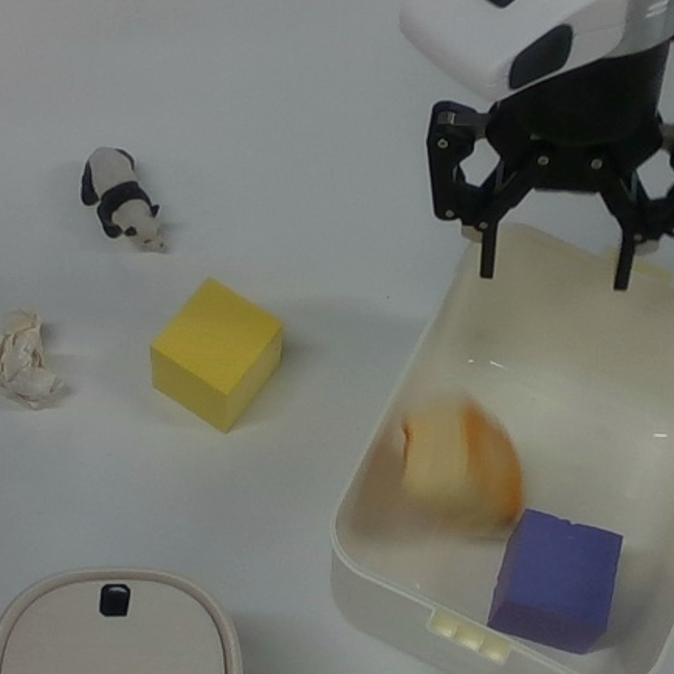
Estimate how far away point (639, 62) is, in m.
0.609
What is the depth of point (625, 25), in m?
0.581
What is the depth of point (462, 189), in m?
0.723
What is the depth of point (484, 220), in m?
0.720
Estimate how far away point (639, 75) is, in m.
0.615
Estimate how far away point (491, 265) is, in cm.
74.7
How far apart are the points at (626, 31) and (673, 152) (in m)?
0.106
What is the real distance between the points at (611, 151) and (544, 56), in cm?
11.2
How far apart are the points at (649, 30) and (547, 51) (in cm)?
5.0
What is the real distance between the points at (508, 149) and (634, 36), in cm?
10.7
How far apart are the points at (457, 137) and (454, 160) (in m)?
0.012
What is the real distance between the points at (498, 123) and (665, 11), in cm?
10.9
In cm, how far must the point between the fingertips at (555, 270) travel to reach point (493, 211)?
6.3
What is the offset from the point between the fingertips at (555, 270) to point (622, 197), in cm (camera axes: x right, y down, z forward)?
1.7, -2.9, -7.1
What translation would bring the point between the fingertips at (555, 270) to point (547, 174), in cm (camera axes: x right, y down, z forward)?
-1.8, -4.2, -6.5
